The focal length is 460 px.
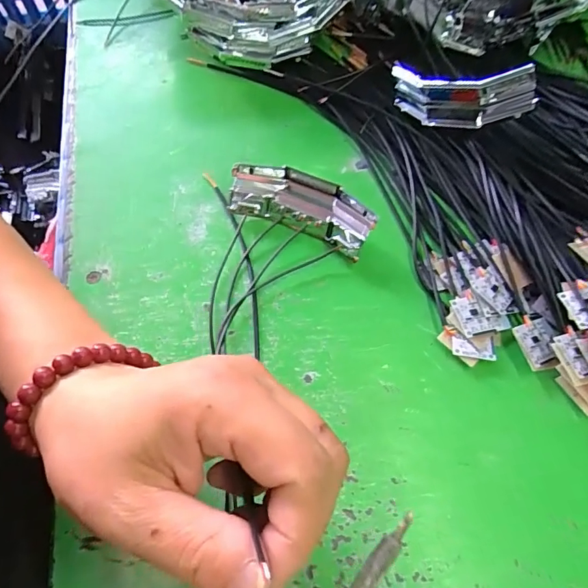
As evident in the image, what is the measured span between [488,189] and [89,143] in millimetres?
295

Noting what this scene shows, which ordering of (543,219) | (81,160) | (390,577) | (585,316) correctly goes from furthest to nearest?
1. (81,160)
2. (543,219)
3. (585,316)
4. (390,577)

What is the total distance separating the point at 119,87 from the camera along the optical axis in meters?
0.378

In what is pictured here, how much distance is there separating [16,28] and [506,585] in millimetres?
921

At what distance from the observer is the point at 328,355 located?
27.0 cm

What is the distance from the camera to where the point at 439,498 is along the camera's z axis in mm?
236

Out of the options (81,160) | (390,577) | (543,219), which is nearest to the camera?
(390,577)

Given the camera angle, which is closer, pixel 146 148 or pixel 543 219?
pixel 543 219

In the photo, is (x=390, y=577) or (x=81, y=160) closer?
(x=390, y=577)

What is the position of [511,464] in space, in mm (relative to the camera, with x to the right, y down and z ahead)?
(115, 91, 244)

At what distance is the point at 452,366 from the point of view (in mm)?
268

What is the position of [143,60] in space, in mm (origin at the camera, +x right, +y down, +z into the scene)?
(-127, -197, 388)

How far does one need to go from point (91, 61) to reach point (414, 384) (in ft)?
1.198

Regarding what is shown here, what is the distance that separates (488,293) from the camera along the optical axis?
0.280m

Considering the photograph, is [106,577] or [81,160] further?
[81,160]

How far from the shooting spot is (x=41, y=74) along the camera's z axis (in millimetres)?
793

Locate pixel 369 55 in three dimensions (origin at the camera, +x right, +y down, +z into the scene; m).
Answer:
(0.063, -0.200, 0.385)

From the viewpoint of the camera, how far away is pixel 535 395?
0.263m

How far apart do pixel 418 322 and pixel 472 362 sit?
0.126 ft

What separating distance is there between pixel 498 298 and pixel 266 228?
154mm

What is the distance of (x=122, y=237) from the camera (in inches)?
12.30

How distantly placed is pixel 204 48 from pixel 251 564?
38.7cm

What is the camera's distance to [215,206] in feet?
1.056
